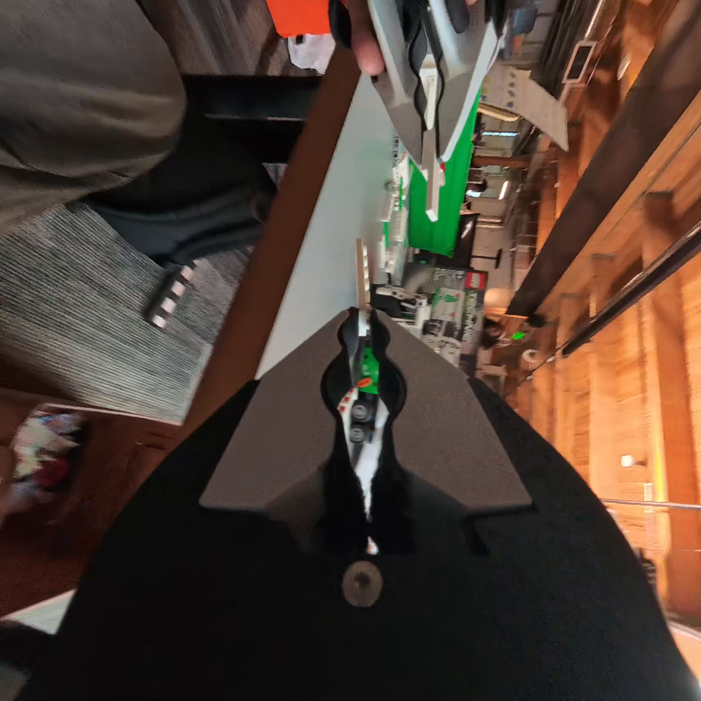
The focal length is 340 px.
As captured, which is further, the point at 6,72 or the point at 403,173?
the point at 403,173

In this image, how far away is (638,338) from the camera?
4219 millimetres

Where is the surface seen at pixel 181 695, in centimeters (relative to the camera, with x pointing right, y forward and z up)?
(-2.0, 4.1, -4.1)

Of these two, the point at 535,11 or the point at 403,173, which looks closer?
the point at 403,173

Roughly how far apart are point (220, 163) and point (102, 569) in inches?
27.26

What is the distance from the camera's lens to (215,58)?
3.577 ft

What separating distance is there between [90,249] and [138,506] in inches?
40.21

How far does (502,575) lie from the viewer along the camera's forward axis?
49 millimetres

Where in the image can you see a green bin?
(445, 209)

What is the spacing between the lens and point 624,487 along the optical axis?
3981 millimetres

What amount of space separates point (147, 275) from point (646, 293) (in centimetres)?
490.8

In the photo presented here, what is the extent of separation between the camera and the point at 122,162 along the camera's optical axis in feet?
0.977

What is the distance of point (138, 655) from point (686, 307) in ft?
16.615

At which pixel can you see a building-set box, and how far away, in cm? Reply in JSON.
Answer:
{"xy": [449, 309], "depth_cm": 73.8}

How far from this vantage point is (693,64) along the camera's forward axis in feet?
9.446

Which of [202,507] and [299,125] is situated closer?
[202,507]

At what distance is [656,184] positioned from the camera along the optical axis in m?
3.916

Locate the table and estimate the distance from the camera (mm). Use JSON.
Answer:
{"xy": [327, 252], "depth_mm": 258}

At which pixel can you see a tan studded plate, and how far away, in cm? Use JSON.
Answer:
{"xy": [363, 270], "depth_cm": 14.6}

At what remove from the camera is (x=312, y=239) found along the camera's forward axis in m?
0.226

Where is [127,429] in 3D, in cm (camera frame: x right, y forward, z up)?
(-54.5, 86.4, -19.4)
